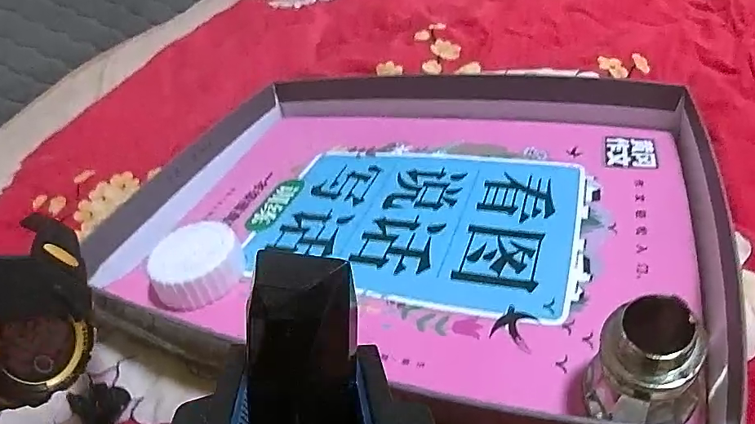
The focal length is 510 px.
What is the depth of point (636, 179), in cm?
22.2
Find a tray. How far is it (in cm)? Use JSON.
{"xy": [716, 192], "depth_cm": 16.4}
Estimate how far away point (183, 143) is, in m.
0.399
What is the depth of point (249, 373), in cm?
10.3
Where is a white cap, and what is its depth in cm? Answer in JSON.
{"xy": [196, 274], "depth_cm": 23.6}
